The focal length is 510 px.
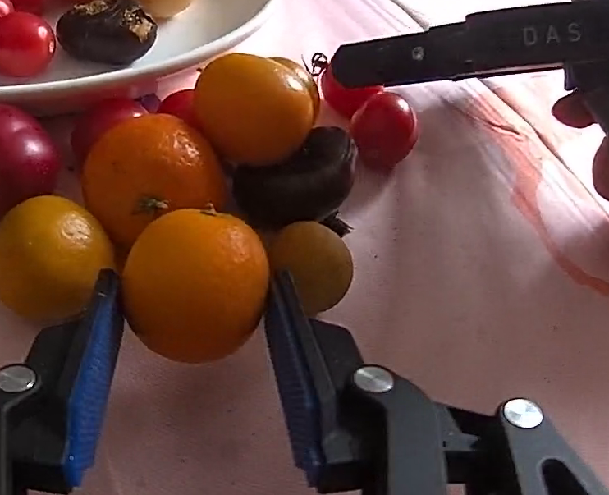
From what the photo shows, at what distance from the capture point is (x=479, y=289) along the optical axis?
0.184 m

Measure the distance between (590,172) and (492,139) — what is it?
0.215 feet

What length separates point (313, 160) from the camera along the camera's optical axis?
6.41 inches

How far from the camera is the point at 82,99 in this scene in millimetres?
161

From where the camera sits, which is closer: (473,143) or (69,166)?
(69,166)

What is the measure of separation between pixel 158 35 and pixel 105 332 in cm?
18.2

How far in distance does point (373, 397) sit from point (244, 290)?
0.133ft

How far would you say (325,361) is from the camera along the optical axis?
94mm

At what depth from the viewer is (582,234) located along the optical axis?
213 millimetres

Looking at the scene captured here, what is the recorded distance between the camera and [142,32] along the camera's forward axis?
194mm

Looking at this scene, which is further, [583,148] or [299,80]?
[583,148]

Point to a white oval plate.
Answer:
[247, 6]

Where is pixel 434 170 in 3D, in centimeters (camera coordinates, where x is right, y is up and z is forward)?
(5.9, 3.2, 22.1)

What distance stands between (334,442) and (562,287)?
153 mm

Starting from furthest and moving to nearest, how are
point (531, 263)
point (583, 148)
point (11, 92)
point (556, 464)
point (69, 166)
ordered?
point (583, 148)
point (531, 263)
point (69, 166)
point (11, 92)
point (556, 464)

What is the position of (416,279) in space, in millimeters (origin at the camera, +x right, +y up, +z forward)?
(41, -12, 182)

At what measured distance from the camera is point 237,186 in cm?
15.8

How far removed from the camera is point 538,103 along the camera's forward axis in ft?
0.919
